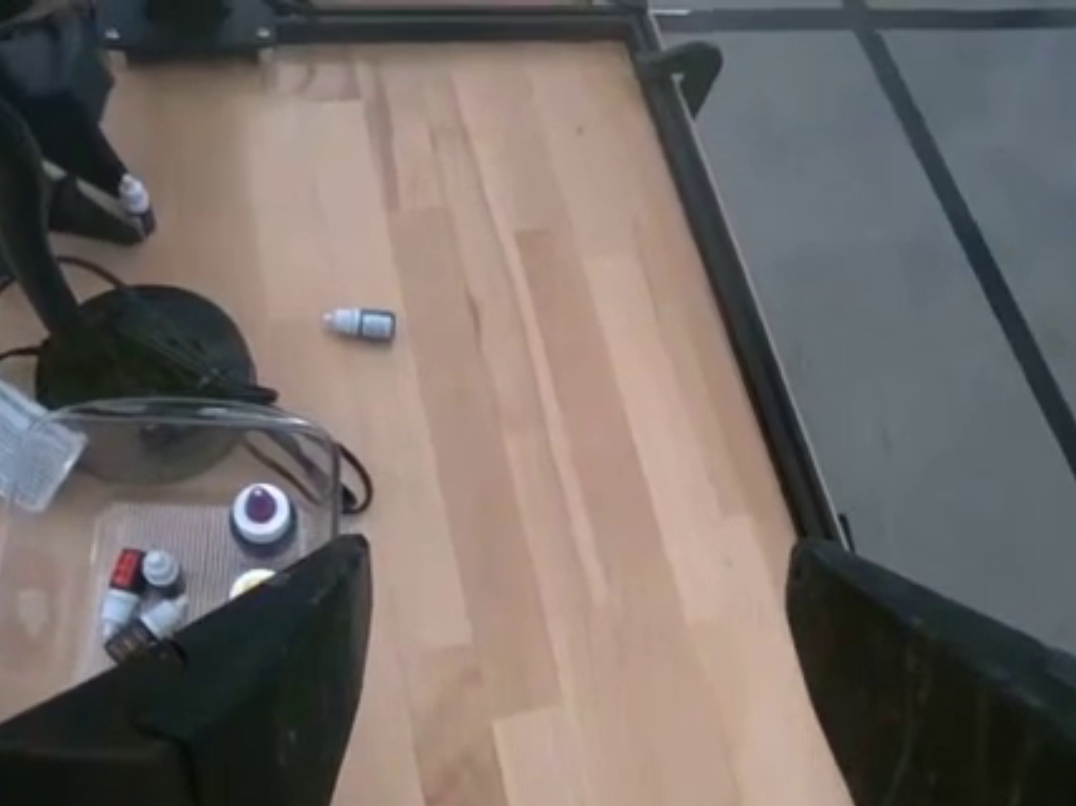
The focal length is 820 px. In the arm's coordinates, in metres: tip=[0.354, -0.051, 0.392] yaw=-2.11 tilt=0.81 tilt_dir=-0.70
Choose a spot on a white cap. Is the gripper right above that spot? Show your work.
White cap: at (263, 530)
Going straight down, the gripper lands at: (404, 776)
Error right in the picture ≈ -0.082 m
Error up in the picture ≈ 0.107 m
Picture right, in the arm's axes = (cos(yaw), sin(yaw)) = (cos(-2.11), sin(-2.11)) = (-0.513, -0.858)
Picture up, in the arm's axes = (-sin(yaw), cos(yaw)) = (0.858, -0.513)
Move = error right × picture right + error up × picture up = -0.082 × (-0.513, -0.858) + 0.107 × (0.858, -0.513) = (0.134, 0.015) m
Target = tip + move = (0.354, -0.051) + (0.134, 0.015) = (0.488, -0.036) m
Length of the move = √(0.134² + 0.015²) = 0.135 m
Lined up (within 0.02 m)? 0.135 ≥ 0.02, so no
